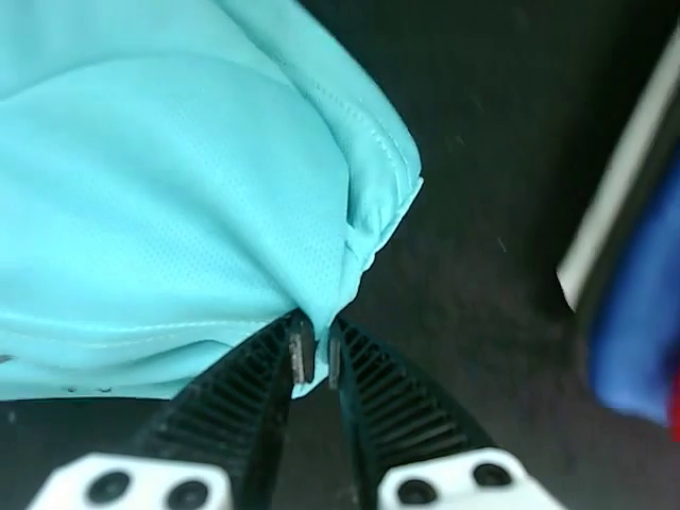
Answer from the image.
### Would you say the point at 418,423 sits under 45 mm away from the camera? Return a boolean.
False

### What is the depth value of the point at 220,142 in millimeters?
136 mm

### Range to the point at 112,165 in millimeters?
138 mm

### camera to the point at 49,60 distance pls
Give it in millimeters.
147 mm

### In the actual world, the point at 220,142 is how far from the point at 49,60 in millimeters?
63 mm

